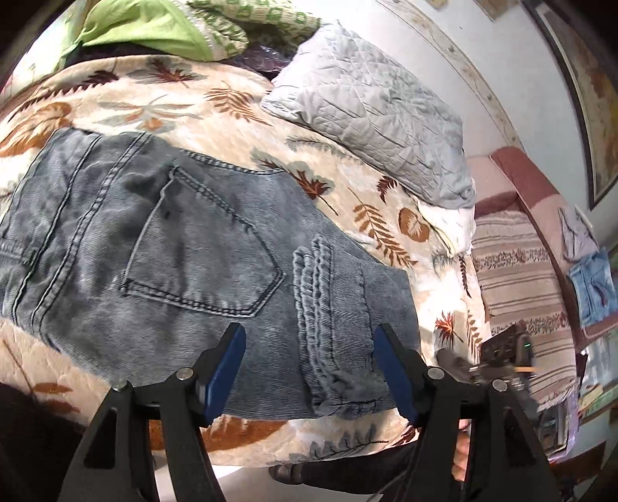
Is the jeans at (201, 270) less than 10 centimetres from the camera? No
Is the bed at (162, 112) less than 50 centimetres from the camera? Yes
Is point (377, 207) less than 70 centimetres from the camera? Yes
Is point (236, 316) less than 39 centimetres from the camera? Yes
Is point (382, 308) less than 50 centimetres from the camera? Yes
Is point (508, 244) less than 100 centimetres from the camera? Yes
